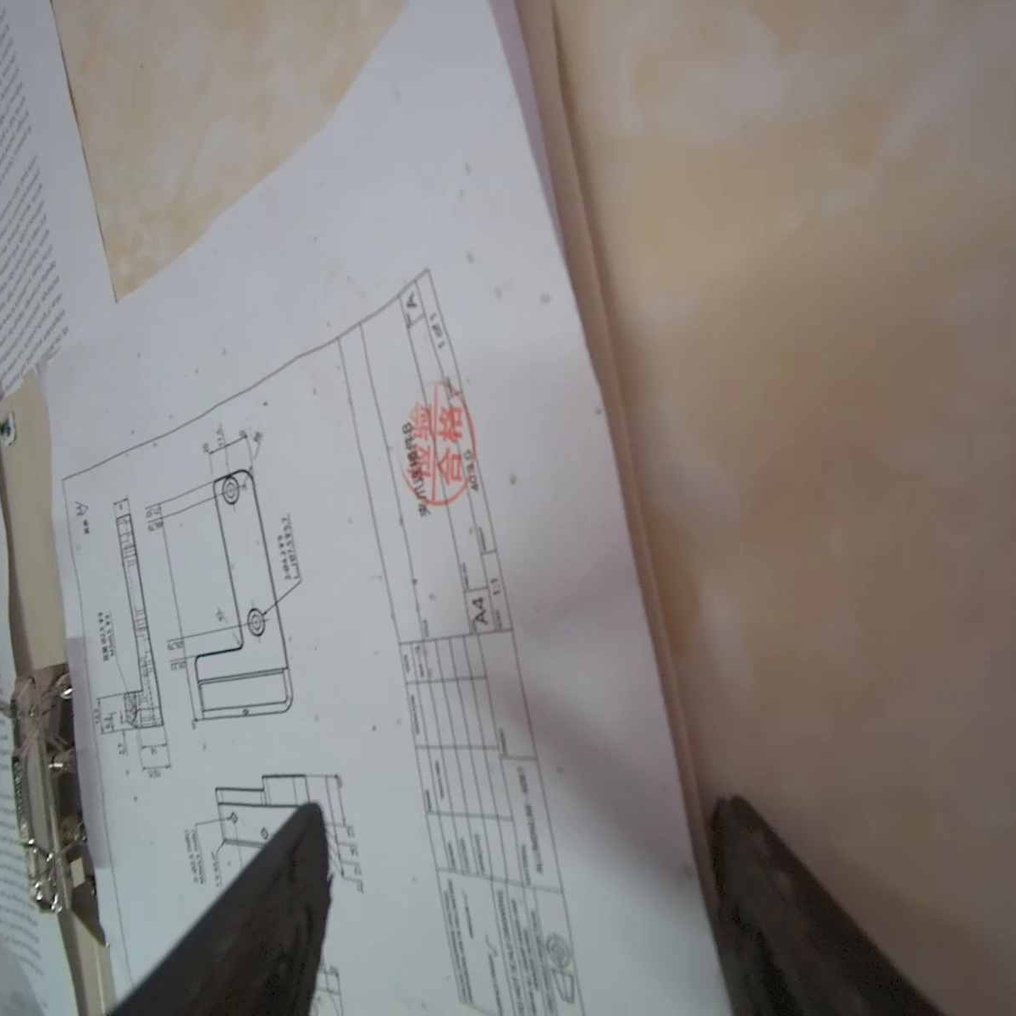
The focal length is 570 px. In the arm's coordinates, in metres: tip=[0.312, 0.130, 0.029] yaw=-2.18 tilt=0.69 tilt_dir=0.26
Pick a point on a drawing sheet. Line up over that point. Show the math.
Drawing sheet: at (356, 626)
Where the gripper would land: (564, 784)
Error right in the picture ≈ -0.055 m
Error up in the picture ≈ 0.023 m
Picture right, in the arm's axes = (cos(yaw), sin(yaw)) = (cos(-2.18), sin(-2.18)) = (-0.572, -0.820)
Picture up, in the arm's axes = (-sin(yaw), cos(yaw)) = (0.820, -0.572)
Move = error right · picture right + error up · picture up = -0.055 · (-0.572, -0.820) + 0.023 · (0.820, -0.572) = (0.050, 0.032) m
Target = tip + move = (0.312, 0.130) + (0.050, 0.032) = (0.362, 0.162) m
Length of the move = √(0.050² + 0.032²) = 0.059 m
Already lined up (within 0.02 m)? 0.059 ≥ 0.02, so no
